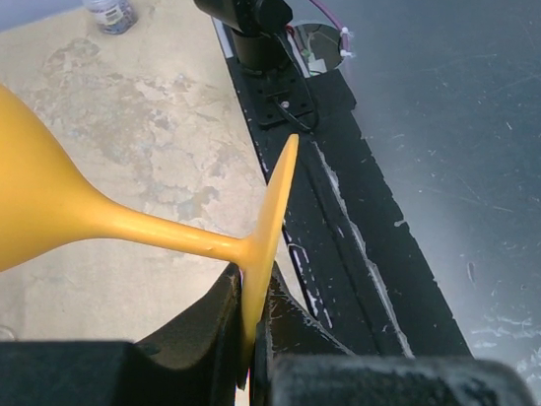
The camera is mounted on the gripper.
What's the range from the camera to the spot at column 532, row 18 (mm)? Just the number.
502
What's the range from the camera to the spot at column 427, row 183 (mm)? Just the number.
415
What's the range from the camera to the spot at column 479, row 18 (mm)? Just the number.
513
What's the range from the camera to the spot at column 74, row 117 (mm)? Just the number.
533
